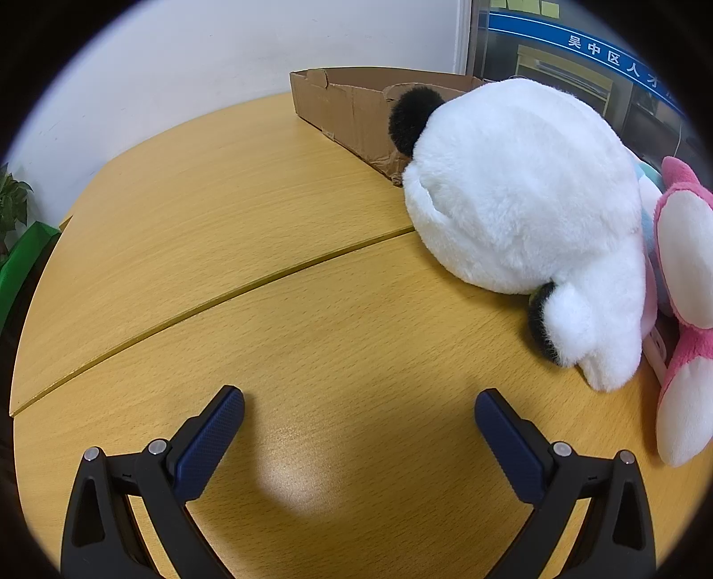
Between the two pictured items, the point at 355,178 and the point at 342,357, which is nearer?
the point at 342,357

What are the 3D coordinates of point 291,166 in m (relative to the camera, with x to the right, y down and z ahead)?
(-0.067, -0.141, 0.247)

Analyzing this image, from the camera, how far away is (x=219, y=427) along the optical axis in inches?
3.41

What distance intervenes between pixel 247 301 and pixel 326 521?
124 mm

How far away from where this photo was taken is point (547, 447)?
0.064 metres

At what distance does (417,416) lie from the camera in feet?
0.394

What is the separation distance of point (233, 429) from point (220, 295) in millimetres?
87

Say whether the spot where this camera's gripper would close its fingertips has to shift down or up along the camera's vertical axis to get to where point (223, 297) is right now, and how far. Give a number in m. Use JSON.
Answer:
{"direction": "up", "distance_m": 0.041}

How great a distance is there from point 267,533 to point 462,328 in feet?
0.472

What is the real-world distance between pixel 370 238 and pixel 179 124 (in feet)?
2.090

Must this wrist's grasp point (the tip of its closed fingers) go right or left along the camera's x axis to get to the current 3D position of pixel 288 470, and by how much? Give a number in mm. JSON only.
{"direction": "left", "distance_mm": 30}

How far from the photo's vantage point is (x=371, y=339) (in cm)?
14.3

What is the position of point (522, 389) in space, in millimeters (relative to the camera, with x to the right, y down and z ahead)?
(89, 45, 126)

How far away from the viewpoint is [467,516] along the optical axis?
0.090 metres

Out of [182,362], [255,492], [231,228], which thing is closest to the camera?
[255,492]

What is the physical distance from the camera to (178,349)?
134mm

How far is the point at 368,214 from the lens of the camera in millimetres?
199

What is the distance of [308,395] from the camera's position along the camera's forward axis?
12.5 cm

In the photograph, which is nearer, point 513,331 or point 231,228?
point 513,331

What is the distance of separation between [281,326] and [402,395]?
0.237ft

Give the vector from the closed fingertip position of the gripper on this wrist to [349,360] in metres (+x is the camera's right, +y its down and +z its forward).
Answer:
(-0.004, -0.008, 0.006)

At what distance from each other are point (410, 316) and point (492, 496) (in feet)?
0.346

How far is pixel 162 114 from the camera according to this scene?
39.9 cm

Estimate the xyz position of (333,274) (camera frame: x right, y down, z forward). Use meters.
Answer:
(-0.015, -0.020, 0.167)

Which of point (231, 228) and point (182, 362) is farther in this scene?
point (231, 228)

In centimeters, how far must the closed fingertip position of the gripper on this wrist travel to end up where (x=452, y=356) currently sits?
5.1

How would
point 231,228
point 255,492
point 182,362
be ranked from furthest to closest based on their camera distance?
point 231,228 > point 182,362 > point 255,492
